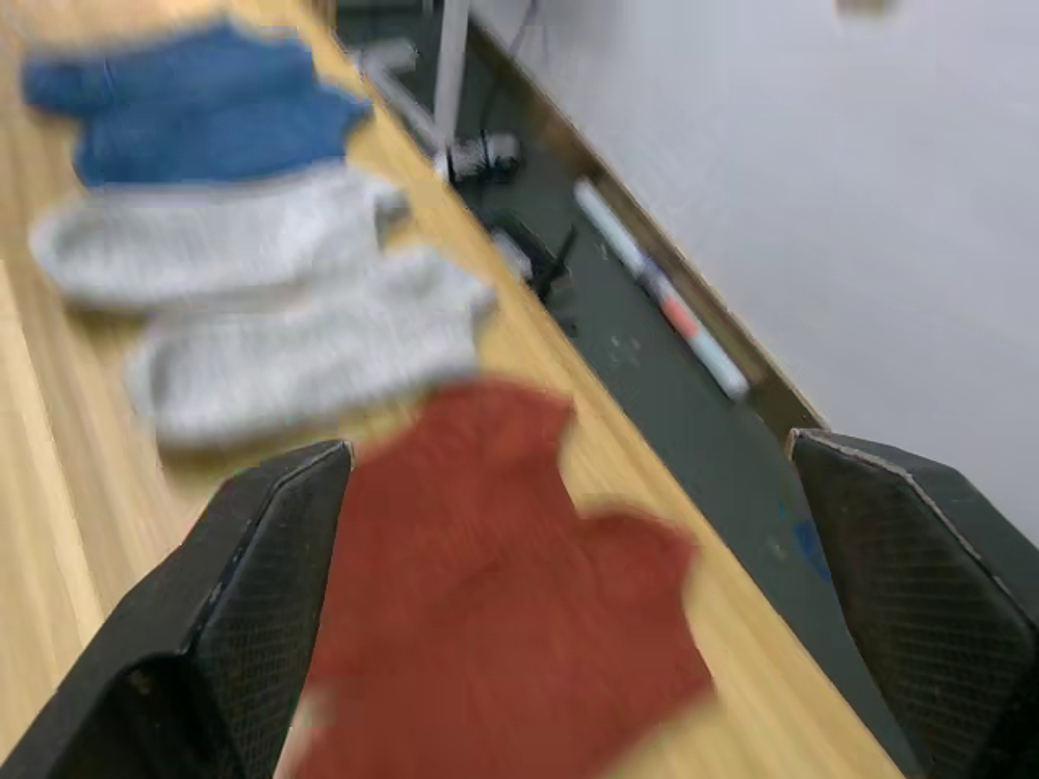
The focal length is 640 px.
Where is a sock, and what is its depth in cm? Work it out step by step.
Position in the image: (120, 250)
Edges: (38, 260), (393, 218)
Size in the image = sqrt((393 - 38)^2 + (260 - 218)^2) = 357 px
True size: about 18.4 cm
Depth = focal length * true size / size in the image = 640 * 18.4 / 357 = 33.0 cm
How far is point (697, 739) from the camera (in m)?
0.244
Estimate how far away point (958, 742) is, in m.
0.067
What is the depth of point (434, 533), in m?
0.274
